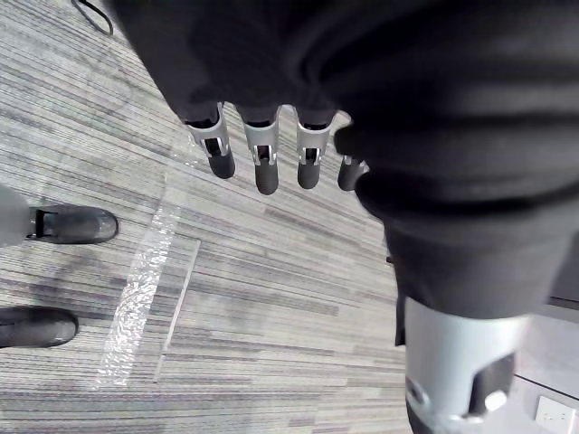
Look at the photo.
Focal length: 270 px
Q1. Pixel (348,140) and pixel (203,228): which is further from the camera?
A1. pixel (203,228)

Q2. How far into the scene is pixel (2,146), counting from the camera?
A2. 16.4in

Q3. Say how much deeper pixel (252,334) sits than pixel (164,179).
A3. 4.6in

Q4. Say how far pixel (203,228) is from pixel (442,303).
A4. 22.5in

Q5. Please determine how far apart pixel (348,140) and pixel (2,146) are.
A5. 23.3in

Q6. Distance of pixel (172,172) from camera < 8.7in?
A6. no

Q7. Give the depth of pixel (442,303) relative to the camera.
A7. 2.4in

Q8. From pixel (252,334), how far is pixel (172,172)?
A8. 16.1in

